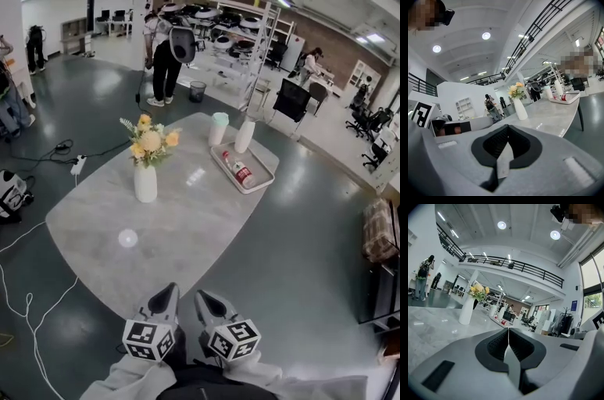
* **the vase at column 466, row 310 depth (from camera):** 0.40 meters
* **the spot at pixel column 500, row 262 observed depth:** 3.22 meters
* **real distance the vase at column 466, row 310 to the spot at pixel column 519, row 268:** 3.58 meters
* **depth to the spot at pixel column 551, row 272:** 2.89 meters
